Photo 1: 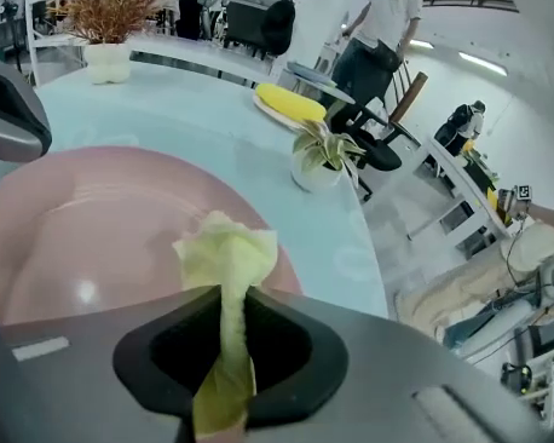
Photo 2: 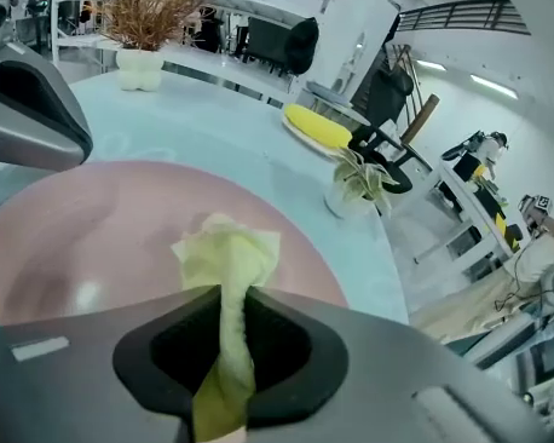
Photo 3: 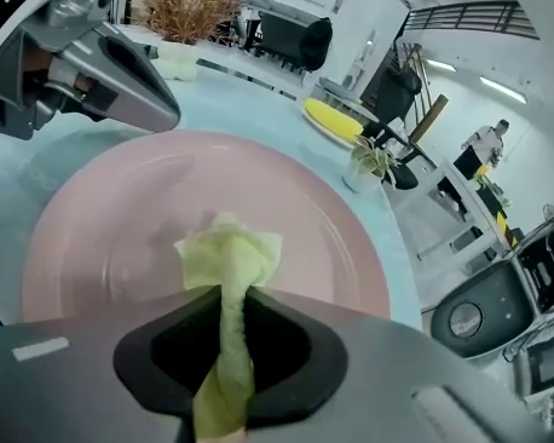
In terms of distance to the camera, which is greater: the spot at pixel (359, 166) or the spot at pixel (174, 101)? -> The spot at pixel (359, 166).
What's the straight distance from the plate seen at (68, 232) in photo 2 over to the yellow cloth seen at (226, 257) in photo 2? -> Approximately 11.4 cm.
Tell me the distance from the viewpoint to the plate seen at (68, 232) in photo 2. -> Approximately 7.6 cm.
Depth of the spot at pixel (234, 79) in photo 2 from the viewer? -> Approximately 77.6 cm.
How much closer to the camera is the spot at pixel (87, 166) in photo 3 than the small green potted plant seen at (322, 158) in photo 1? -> 9.0 cm.
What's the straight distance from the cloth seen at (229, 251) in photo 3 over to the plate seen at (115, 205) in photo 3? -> Approximately 9.2 cm.
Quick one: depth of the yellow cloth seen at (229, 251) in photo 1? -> Approximately 10.8 cm.
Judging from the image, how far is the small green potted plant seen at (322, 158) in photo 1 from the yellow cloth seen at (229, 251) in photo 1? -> Approximately 12.4 cm.
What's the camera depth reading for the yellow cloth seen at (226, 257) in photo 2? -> Approximately 10.7 cm.
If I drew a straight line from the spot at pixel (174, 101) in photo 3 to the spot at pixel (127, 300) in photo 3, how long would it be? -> Approximately 16.0 cm.
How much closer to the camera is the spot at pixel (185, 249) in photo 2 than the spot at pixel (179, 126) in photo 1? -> 8.4 cm.
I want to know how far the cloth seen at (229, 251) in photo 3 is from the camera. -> Approximately 10.8 cm.
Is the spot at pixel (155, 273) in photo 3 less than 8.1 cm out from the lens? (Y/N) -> N.
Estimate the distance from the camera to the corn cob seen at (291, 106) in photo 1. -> Approximately 32.0 cm.
